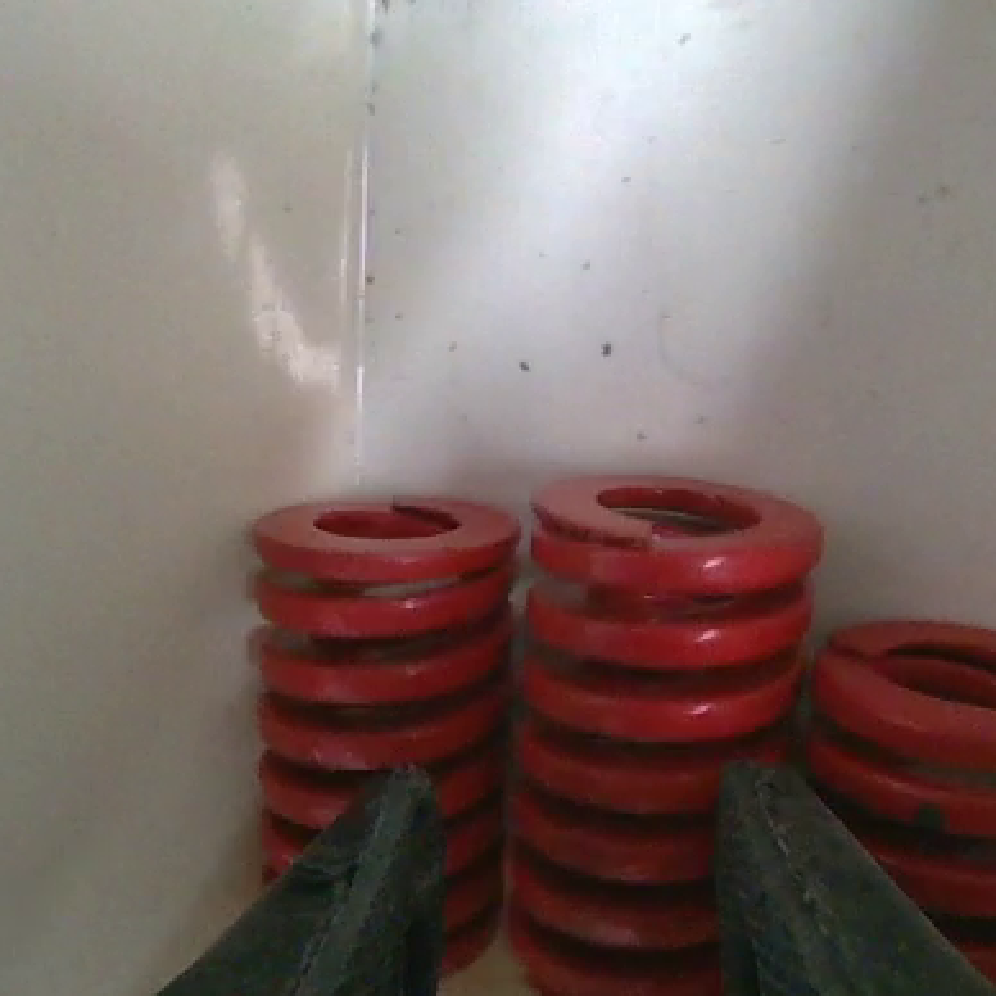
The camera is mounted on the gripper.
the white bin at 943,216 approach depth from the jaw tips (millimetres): 40
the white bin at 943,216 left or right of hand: right
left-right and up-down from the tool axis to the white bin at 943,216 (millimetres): 38 right, 54 up
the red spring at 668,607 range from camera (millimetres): 107
